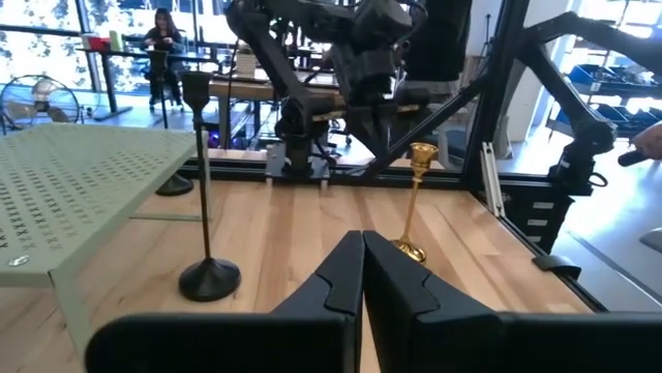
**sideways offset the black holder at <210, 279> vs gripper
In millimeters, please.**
154 millimeters left, approximately.

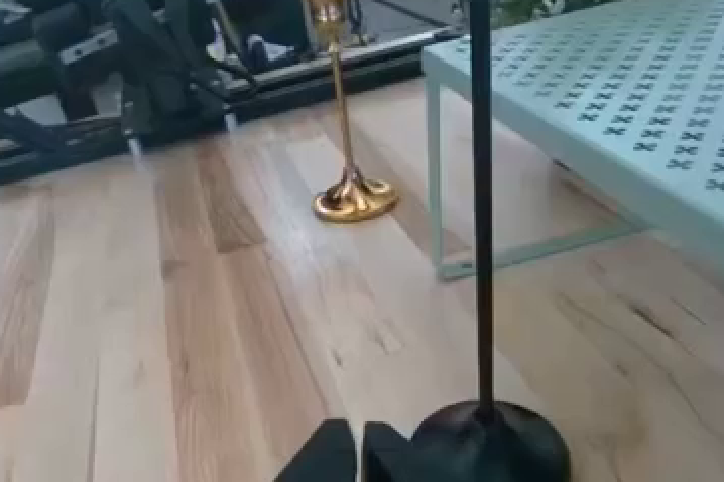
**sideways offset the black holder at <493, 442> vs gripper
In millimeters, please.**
69 millimeters right, approximately.

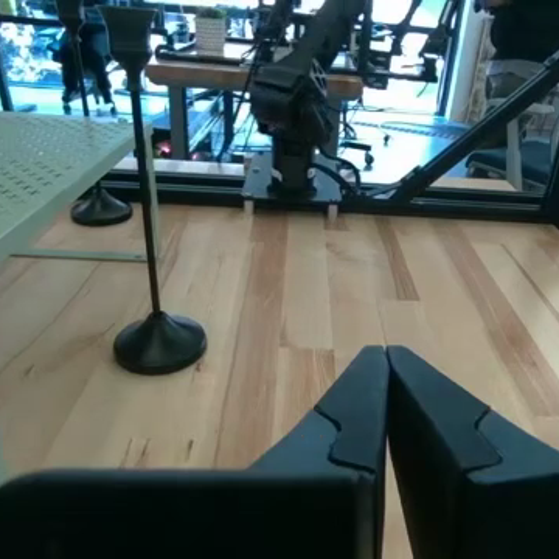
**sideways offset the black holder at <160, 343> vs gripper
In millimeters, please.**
150 millimeters left, approximately.

